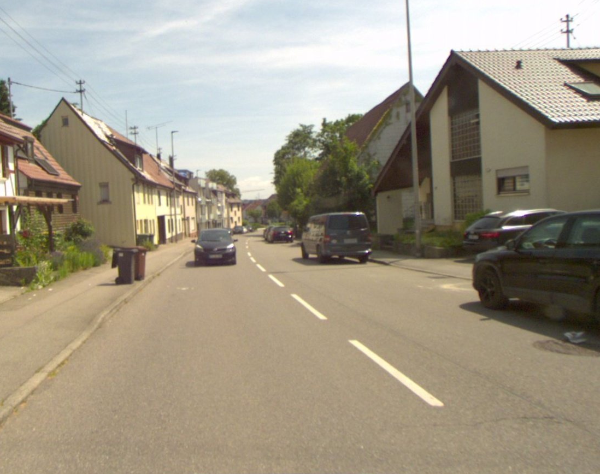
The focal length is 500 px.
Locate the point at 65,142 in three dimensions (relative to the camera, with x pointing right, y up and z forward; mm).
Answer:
(-13919, 5611, 27250)

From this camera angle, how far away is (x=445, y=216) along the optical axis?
82.0ft

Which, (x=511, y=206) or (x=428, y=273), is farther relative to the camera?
(x=511, y=206)

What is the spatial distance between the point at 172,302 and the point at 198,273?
6300 mm

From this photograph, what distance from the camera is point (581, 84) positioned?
67.3 ft

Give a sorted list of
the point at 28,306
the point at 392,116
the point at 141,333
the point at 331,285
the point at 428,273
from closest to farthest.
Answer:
1. the point at 141,333
2. the point at 28,306
3. the point at 331,285
4. the point at 428,273
5. the point at 392,116

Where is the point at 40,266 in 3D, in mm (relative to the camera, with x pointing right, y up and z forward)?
(-7188, -816, 12603)

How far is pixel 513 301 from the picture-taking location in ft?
28.0

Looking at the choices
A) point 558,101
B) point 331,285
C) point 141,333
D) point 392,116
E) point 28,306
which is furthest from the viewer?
point 392,116

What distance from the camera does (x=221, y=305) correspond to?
33.8 feet

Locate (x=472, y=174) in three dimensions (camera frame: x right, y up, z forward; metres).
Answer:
(6.97, 2.68, 22.96)

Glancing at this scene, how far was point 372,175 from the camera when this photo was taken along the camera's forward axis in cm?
3733

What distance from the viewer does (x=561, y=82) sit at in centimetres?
2085

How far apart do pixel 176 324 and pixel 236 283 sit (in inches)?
226

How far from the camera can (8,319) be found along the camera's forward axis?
25.8 ft

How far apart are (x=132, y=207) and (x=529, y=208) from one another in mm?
19639

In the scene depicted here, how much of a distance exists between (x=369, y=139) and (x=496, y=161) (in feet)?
55.9

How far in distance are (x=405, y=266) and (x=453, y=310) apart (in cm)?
866

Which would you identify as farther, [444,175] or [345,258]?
[444,175]

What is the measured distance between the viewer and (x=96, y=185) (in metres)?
27.6

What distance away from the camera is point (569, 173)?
19.0 metres

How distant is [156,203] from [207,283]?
2381 cm

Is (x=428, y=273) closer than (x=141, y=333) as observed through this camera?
No
